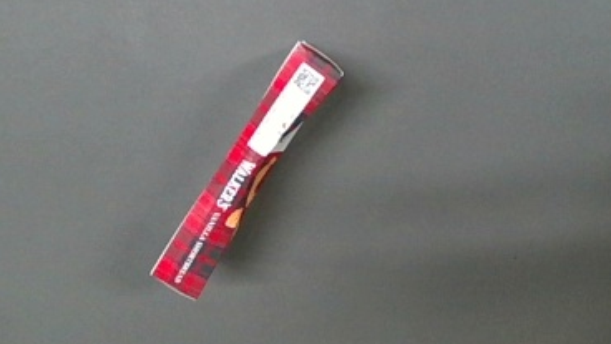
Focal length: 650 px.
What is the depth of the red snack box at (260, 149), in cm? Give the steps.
True size ≈ 21.6 cm
Opposite edges: (170, 287), (323, 55)
Size in the image = √((323 - 170)² + (287 - 55)²) = 278 px
Depth = focal length · true size / size in the image = 650 · 21.6 / 278 = 50.5 cm
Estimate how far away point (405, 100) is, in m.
0.56
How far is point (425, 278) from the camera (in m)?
0.58
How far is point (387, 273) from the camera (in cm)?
58.3
